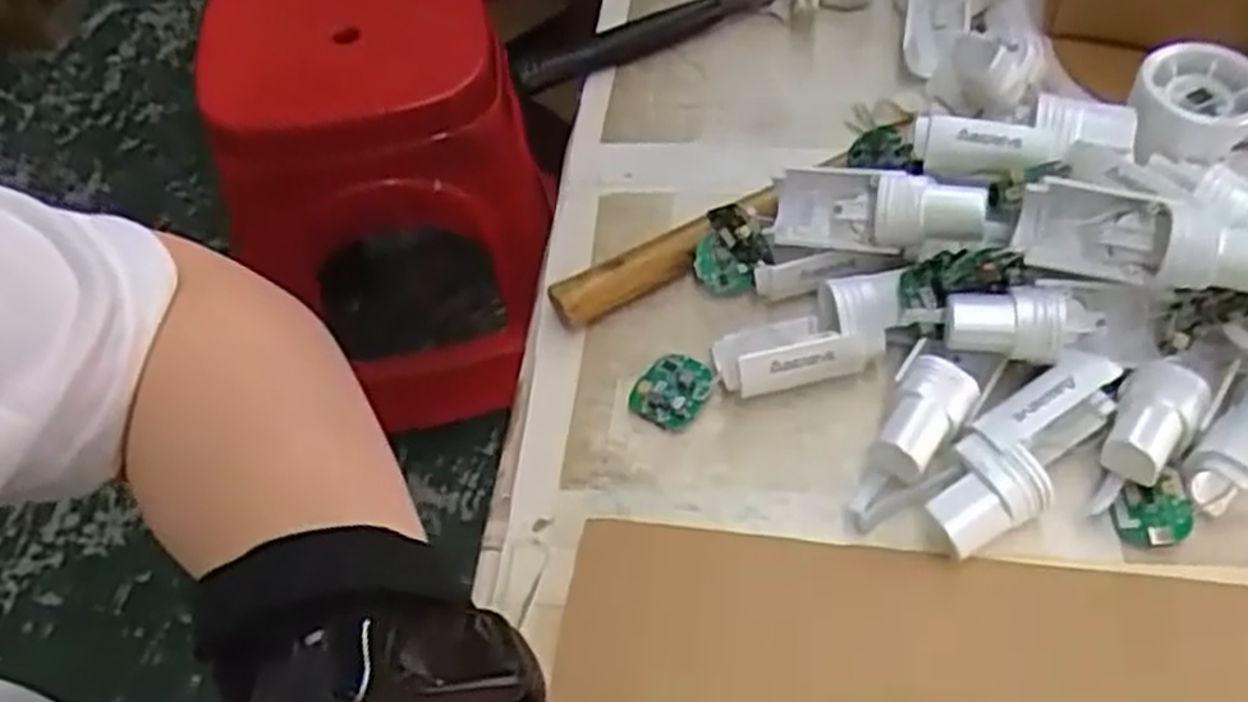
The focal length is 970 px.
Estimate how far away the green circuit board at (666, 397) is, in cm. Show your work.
Edges: (696, 359), (650, 423)
Actual span ≈ 3.3 cm
Span in the image = √((696 − 650)² + (423 − 359)²) = 79 px
Depth = focal length × actual span / span in the image = 970 × 3.3 / 79 = 40.5 cm
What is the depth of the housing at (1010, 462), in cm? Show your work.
Edges: (930, 515), (1123, 371)
Actual span ≈ 9.1 cm
Span in the image = √((1123 − 930)² + (515 − 371)²) = 241 px
Depth = focal length × actual span / span in the image = 970 × 9.1 / 241 = 36.6 cm
